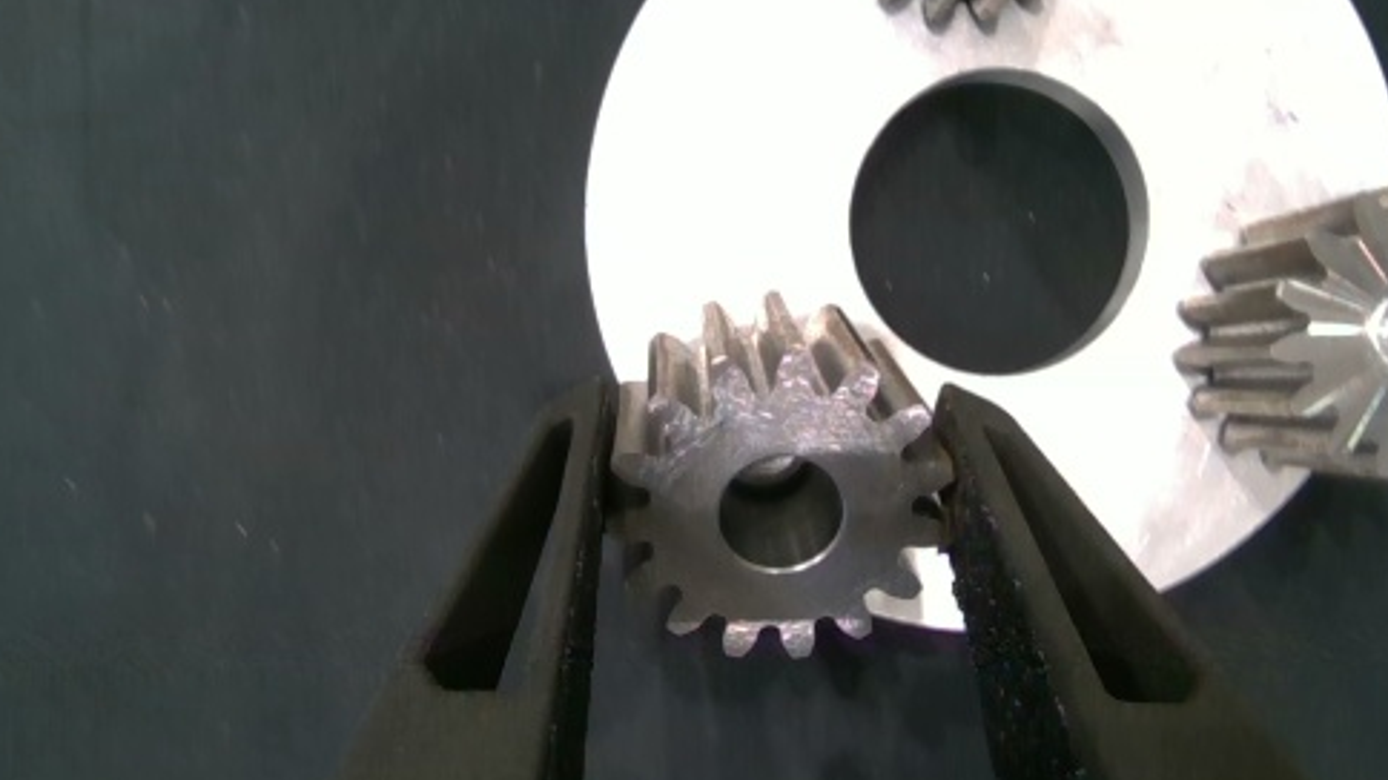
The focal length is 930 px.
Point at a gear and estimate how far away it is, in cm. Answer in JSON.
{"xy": [1363, 348], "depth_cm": 13.9}
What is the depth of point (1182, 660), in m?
0.080
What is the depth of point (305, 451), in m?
0.165
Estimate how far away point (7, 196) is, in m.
0.160
